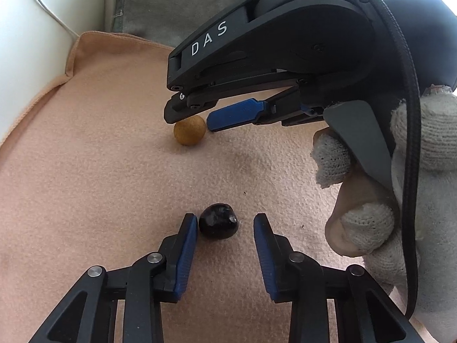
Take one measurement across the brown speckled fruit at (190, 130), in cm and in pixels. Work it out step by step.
Real size ≈ 2.7 cm
Endpoints: (175, 137), (206, 125)
Apparent size = √((206 − 175)² + (137 − 125)²) = 33 px
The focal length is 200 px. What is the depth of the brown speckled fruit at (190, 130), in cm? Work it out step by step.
Depth = focal length × real size / apparent size = 200 × 2.7 / 33 = 16.4 cm
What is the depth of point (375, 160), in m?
0.060
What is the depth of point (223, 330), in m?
0.087
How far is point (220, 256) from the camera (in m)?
0.118
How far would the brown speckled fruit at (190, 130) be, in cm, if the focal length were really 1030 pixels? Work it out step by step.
Depth = focal length × real size / apparent size = 1030 × 2.7 / 33 = 84.3 cm
